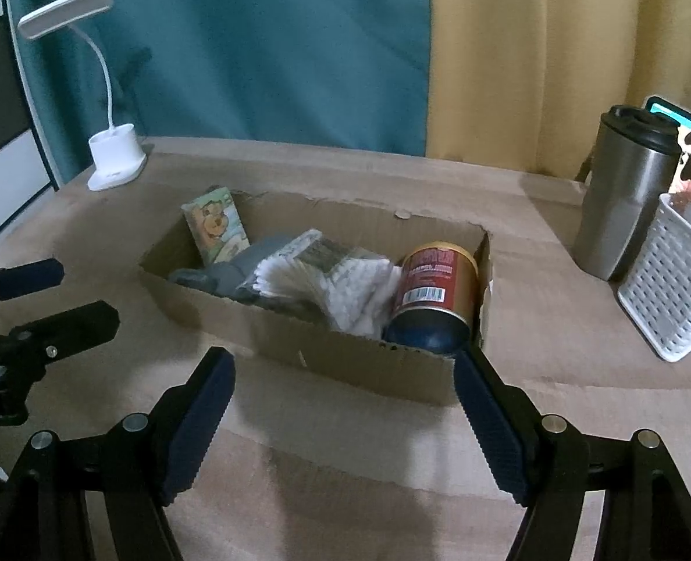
**Now find how far the cartoon-printed carton at column 216, row 226 is from pixel column 317, row 524. In centimeters, please. Reply in plain English.**
Straight-line distance, pixel column 317, row 524 to the cartoon-printed carton at column 216, row 226: 24.8 cm.

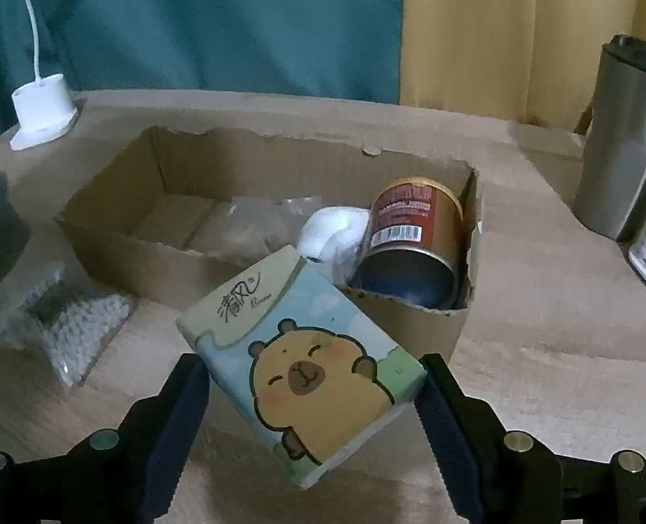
**Now find how far the tumbler at column 629, row 144 is from the tissue pack at column 303, row 356. In centimeters, please. Reply in plain English.**
Straight-line distance, the tissue pack at column 303, row 356 to the tumbler at column 629, row 144: 29.7 cm.

